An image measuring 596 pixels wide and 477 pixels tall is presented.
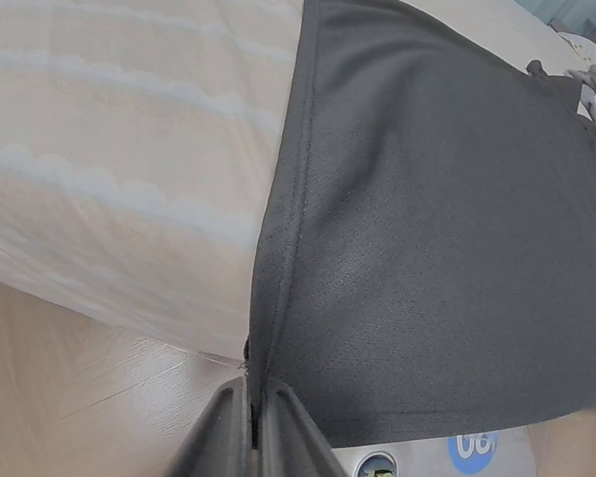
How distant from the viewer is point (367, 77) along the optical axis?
21.6cm

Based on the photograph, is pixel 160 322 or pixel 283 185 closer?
pixel 283 185

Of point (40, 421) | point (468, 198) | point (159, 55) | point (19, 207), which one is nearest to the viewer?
point (19, 207)

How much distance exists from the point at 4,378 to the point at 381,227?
2.102 ft

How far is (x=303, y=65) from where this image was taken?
202 millimetres

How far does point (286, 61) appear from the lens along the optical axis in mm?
216

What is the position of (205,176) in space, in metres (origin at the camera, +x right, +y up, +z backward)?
(-0.050, 0.034, -0.157)

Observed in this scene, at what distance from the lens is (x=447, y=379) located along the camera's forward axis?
0.539 ft

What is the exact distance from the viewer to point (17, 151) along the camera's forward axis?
0.127 metres

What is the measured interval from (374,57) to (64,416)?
661 millimetres

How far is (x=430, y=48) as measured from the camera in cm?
27.5

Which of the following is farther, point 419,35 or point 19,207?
point 419,35

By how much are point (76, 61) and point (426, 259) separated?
26.5cm

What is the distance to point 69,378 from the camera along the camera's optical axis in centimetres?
40.9

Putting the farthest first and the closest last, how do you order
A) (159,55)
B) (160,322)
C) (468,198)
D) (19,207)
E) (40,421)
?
(40,421)
(160,322)
(468,198)
(159,55)
(19,207)

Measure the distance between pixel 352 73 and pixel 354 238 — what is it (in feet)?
0.436

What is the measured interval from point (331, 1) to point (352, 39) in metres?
0.065

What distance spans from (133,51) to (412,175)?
0.697 feet

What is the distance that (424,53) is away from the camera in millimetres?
265

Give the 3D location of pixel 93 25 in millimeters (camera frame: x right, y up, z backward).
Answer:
(-153, 166, -171)

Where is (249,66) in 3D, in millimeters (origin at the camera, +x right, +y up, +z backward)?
(-32, 124, -200)

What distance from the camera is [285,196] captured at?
0.155 meters

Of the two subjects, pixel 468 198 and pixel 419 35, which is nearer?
pixel 468 198
